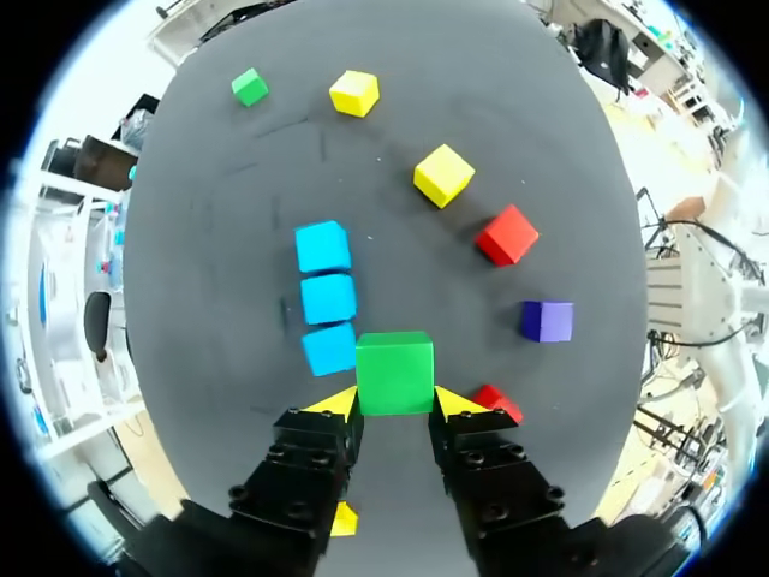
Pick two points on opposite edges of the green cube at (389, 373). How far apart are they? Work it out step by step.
Actual size ~ 3.0 cm
Edge pixels: (357, 373), (433, 373)
Apparent size = 433 - 357 = 76 px
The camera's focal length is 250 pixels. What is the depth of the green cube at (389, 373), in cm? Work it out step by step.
Distance = focal length * actual size / apparent size = 250 * 3.0 / 76 = 9.9 cm
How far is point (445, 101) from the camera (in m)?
0.184
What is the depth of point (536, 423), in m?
0.188
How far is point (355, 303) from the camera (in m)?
0.180
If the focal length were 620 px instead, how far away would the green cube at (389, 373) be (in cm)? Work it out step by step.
Distance = focal length * actual size / apparent size = 620 * 3.0 / 76 = 24.5 cm
